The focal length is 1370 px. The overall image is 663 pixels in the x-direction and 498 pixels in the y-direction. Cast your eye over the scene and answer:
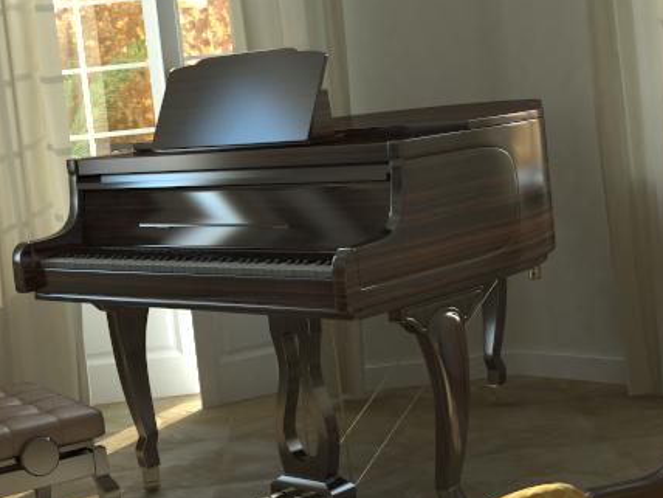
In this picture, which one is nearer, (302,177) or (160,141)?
(302,177)

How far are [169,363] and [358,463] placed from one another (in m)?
1.62

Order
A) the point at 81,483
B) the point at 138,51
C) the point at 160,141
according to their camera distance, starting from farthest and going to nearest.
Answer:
1. the point at 138,51
2. the point at 81,483
3. the point at 160,141

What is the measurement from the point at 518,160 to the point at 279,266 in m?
0.76

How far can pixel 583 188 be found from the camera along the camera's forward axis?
18.1 ft

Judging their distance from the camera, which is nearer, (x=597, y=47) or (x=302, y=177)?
(x=302, y=177)

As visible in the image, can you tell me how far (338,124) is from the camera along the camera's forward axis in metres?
4.44

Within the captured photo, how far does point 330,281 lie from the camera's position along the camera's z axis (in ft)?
11.5

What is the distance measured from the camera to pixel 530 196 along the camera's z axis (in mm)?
3947

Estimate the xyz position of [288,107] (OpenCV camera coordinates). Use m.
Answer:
(-0.12, -0.41, 3.95)

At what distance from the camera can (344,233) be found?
147 inches

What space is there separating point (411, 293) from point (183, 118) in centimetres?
112

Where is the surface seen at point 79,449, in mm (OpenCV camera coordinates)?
(-657, 521, 3649)

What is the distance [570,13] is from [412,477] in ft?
6.58

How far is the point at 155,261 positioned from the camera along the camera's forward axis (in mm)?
4119

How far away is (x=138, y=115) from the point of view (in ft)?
19.9

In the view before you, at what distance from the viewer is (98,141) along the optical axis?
20.0 feet

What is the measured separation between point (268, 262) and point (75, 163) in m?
1.08

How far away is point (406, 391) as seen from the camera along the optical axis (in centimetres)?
579

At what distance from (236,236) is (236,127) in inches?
12.9

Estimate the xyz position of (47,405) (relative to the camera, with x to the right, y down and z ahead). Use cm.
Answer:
(-74, 41, 365)

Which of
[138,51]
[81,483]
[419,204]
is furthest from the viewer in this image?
[138,51]

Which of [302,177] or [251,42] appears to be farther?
[251,42]
